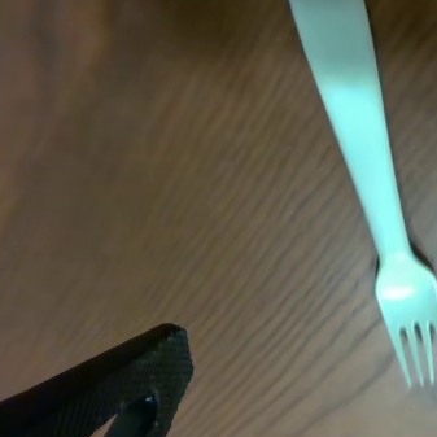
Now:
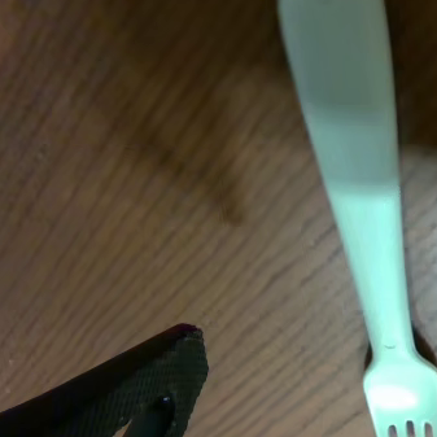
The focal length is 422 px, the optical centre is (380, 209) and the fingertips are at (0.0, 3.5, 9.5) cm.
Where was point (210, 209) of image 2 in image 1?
[247, 153]
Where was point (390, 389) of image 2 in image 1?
[398, 292]
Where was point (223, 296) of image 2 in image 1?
[261, 226]
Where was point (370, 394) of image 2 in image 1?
[382, 300]
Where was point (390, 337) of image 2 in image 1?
[392, 243]
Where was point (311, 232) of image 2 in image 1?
[325, 164]
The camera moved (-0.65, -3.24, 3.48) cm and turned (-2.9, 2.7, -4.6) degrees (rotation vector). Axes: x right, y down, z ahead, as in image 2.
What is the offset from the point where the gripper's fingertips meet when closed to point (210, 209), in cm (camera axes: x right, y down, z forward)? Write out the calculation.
Same point in image 1: (247, 153)
Lens distortion: small
Corrected for the turn = (247, 153) rotated by (2.9, -2.7, 4.6) degrees = (229, 118)
Disparity in y = 118 − 209 = -91 px
Pixels from centre = 118 − 209 = -91 px
Depth = (focal length × move down − pixels from centre × move ahead) ÷ disparity = (422 × (-3.24) − (-91) × 3.48) ÷ (-91) = (-1367.28 − (-316.68)) ÷ (-91) = -1050.6 ÷ (-91) = 11.5 cm
Right of the camera = (x − centre x) × depth ÷ focal length = (210 − 380) × 11.5 ÷ 422 = -4.6 cm
Down from the camera = (y − centre y) × depth ÷ focal length = (209 − 209) × 11.5 ÷ 422 = 0.0 cm
From the fingertips = (right, down, depth) − fingertips = (-4.6, 0.0, 11.5) − (0.0, 3.5, 9.5) = (-4.6, -3.5, 2.0) cm
If I closed now, would that point be between the fingertips? no
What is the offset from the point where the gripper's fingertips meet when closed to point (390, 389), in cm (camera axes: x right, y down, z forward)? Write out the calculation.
Same point in image 1: (398, 292)
Lens distortion: small
Corrected for the turn = (398, 292) rotated by (2.9, -2.7, 4.6) degrees = (372, 270)
Disparity in y = 270 − 389 = -119 px
Pixels from centre = 270 − 209 = 61 px
Depth = (focal length × move down − pixels from centre × move ahead) ÷ disparity = (422 × (-3.24) − 61 × 3.48) ÷ (-119) = (-1367.28 − 212.28) ÷ (-119) = -1579.56 ÷ (-119) = 13.3 cm
Right of the camera = (x − centre x) × depth ÷ focal length = (390 − 380) × 13.3 ÷ 422 = 0.3 cm
Down from the camera = (y − centre y) × depth ÷ focal length = (389 − 209) × 13.3 ÷ 422 = 5.7 cm
From the fingertips = (right, down, depth) − fingertips = (0.3, 5.7, 13.3) − (0.0, 3.5, 9.5) = (0.3, 2.2, 3.8) cm
If I closed now, would that point be between the fingertips? no
